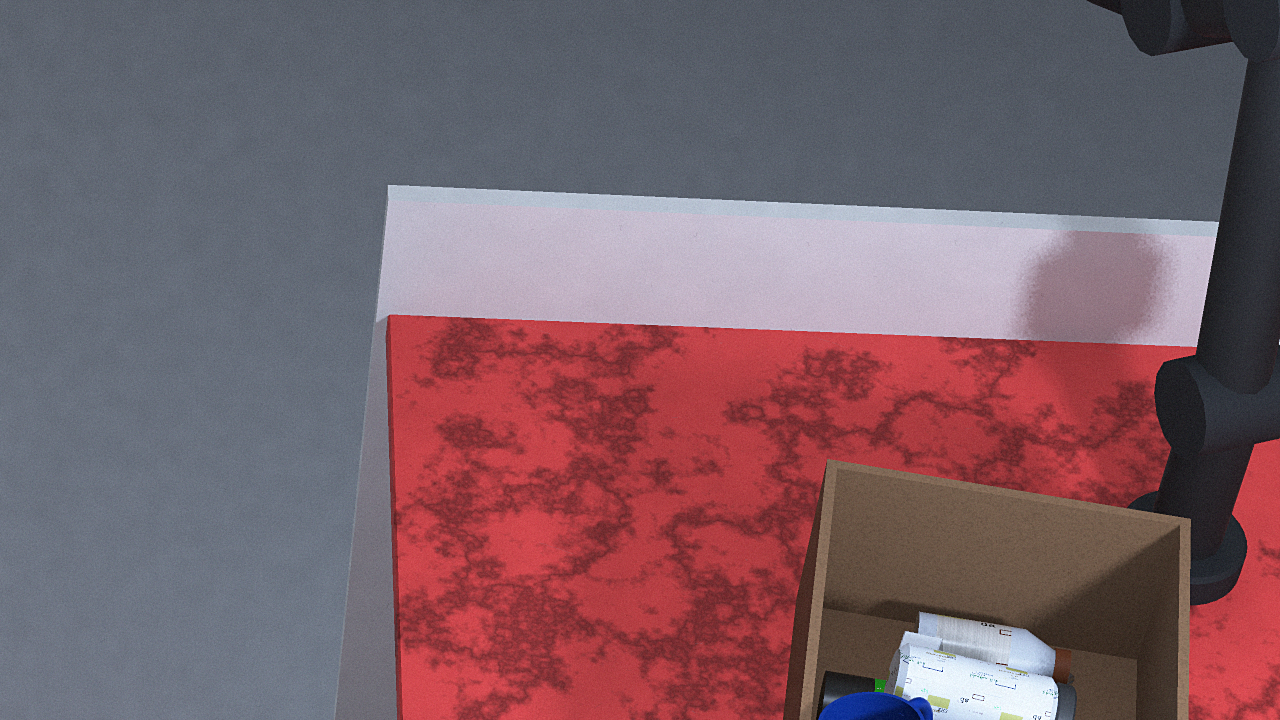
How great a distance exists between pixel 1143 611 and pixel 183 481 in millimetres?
1472

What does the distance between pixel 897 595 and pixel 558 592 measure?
0.284m

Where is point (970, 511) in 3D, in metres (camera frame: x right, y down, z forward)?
(0.270, 0.124, 3.195)

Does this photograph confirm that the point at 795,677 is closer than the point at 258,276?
Yes

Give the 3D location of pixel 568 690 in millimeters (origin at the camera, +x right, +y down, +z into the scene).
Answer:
(-58, 270, 3198)

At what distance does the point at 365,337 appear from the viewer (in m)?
4.592

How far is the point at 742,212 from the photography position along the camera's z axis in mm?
3436

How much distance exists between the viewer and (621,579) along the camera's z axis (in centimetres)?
329.3

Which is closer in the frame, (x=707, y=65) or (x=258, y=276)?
(x=258, y=276)

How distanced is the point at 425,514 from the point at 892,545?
40.1cm

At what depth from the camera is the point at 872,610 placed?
10.791 ft

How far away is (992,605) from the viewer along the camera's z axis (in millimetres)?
3269

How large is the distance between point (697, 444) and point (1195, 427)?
17.90 inches

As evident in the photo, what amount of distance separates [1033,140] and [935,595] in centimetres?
180.9

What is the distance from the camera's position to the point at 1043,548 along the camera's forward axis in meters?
3.215

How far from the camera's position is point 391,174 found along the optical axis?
4801 mm

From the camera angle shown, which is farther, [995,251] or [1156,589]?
[995,251]

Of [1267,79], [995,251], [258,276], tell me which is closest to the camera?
[1267,79]

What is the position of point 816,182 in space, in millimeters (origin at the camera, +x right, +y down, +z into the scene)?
(220, -222, 4886)

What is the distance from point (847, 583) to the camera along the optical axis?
128.73 inches

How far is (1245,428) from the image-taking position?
3.216 metres

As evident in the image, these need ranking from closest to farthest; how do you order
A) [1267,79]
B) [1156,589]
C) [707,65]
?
[1267,79] → [1156,589] → [707,65]

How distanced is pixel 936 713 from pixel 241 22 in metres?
2.176
